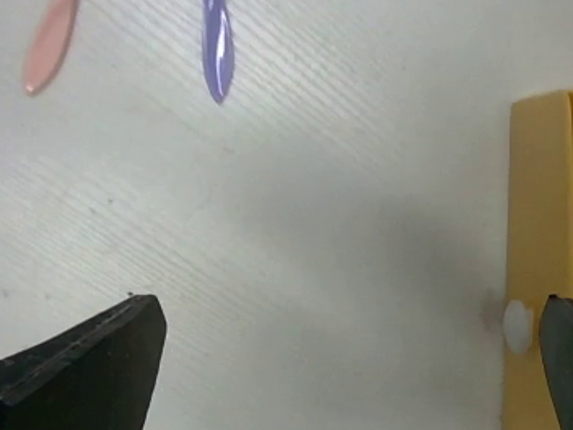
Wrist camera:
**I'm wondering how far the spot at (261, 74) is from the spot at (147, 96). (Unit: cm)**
4.8 centimetres

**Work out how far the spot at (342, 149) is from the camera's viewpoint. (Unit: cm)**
27.4 centimetres

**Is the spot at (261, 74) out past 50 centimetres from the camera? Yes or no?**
no

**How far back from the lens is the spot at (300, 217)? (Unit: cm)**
27.8 centimetres

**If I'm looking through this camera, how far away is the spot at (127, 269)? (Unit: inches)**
11.1 inches

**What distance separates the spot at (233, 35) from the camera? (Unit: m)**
0.268 metres

